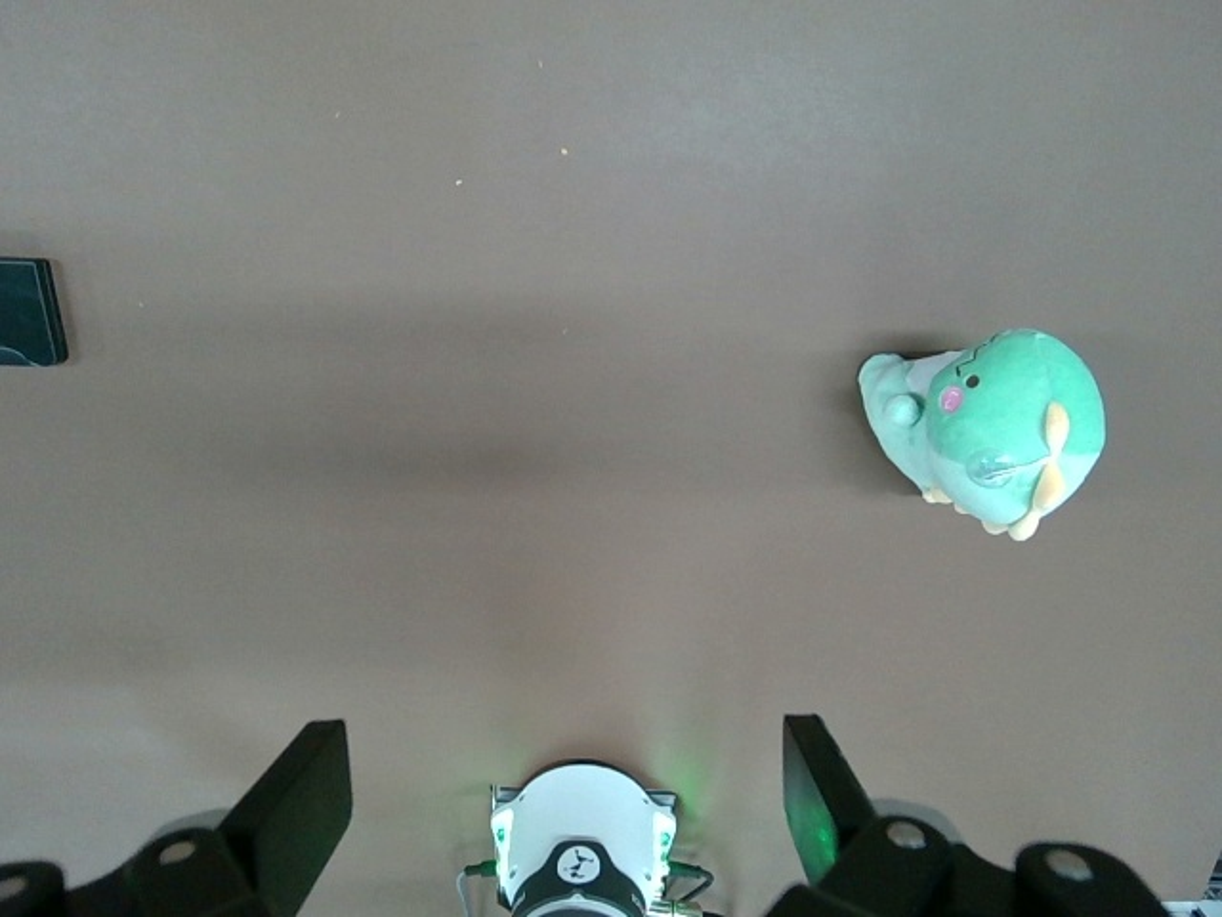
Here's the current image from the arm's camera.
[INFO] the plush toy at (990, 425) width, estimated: 16 cm
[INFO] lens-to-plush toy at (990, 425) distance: 44 cm
